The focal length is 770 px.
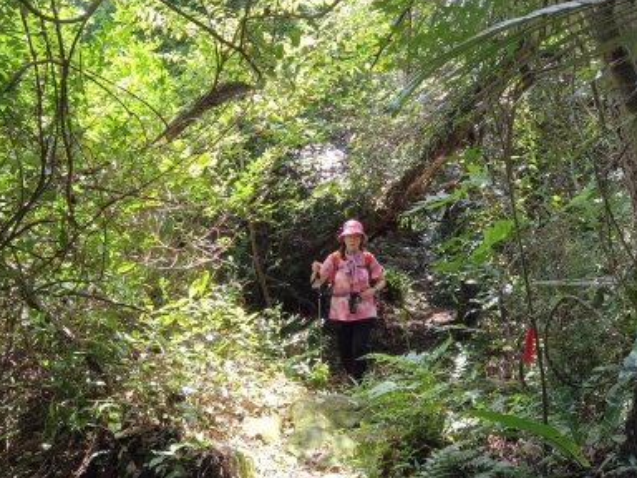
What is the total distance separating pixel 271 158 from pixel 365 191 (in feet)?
4.05

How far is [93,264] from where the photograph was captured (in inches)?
151

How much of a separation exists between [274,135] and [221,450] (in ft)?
9.57

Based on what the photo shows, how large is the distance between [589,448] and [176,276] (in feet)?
11.9

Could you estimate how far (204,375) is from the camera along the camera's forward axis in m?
4.65

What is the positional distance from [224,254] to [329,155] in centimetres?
177

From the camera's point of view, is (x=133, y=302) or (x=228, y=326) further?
(x=228, y=326)

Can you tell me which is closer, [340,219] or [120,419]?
[120,419]

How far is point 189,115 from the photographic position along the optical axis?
17.2ft

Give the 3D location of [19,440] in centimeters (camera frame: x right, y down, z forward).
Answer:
(-162, 109, 420)

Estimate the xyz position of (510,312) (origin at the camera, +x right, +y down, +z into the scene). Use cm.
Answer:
(132, 51, 531)

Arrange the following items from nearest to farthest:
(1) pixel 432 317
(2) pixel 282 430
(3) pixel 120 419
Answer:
1. (3) pixel 120 419
2. (2) pixel 282 430
3. (1) pixel 432 317

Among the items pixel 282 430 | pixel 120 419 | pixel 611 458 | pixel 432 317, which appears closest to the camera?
pixel 611 458

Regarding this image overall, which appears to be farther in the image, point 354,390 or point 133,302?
point 354,390

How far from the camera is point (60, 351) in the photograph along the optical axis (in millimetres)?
4108

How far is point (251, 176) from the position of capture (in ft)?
22.4

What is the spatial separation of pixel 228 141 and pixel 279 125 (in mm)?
758

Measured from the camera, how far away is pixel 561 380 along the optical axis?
3.54 m

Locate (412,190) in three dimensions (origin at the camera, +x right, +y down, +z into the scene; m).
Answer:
(0.96, -0.50, 7.91)

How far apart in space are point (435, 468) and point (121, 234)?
1.98 meters

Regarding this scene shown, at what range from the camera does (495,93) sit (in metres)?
2.45

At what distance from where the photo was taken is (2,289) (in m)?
3.56

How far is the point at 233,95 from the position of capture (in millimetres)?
5469
